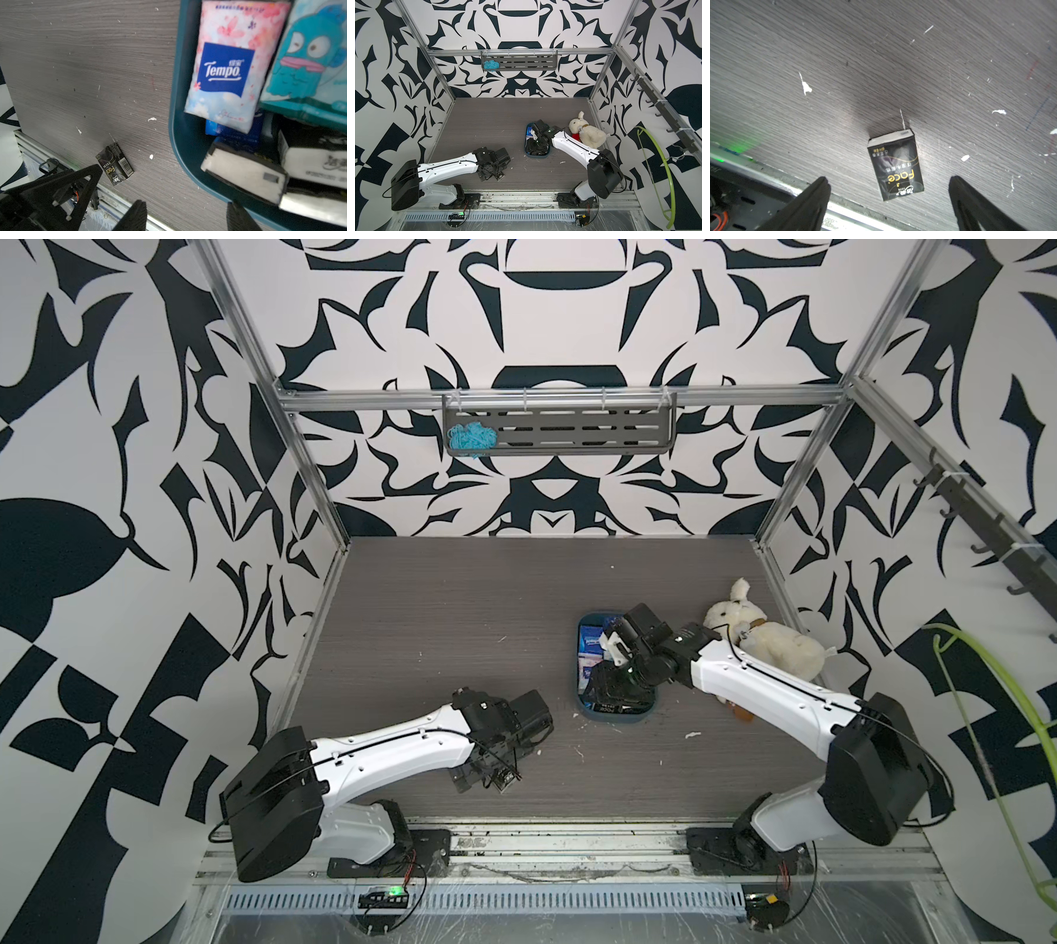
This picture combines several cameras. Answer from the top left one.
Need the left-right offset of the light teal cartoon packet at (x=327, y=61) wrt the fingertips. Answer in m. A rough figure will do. 0.07 to the right
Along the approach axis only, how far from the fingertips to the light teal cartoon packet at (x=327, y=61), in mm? 19
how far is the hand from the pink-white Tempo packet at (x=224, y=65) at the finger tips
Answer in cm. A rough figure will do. 9
